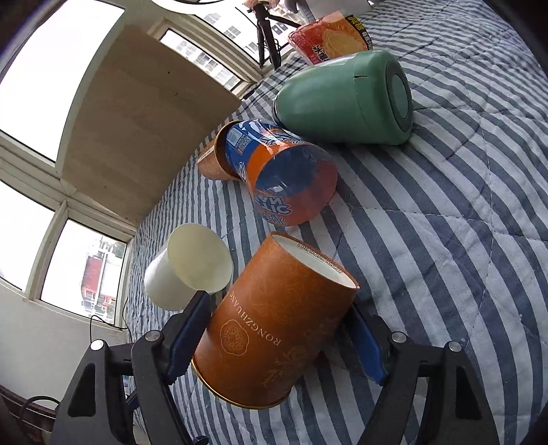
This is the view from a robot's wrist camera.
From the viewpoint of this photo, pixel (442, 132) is 106 mm away.
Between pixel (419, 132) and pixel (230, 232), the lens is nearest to pixel (419, 132).
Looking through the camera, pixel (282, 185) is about 135 mm away.
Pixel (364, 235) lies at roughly 131 mm from the camera.
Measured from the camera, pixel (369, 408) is 85 mm away.
